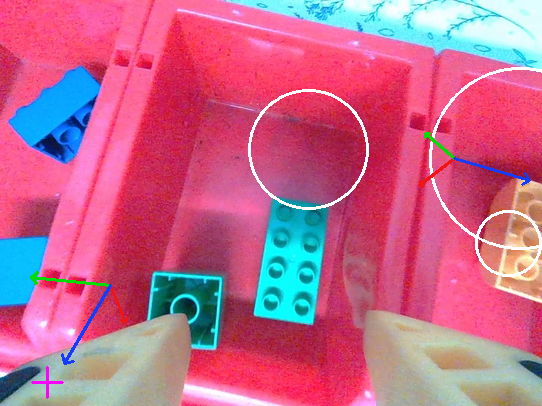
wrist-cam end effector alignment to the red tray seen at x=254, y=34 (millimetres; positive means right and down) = -9, -78
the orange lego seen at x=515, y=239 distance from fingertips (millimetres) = 159
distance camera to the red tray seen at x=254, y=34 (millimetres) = 139
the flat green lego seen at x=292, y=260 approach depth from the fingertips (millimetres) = 77
